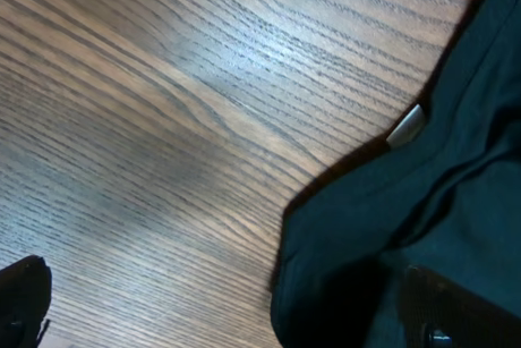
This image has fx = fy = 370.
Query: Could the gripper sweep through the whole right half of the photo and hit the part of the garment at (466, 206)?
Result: yes
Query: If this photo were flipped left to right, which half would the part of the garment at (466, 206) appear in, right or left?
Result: left
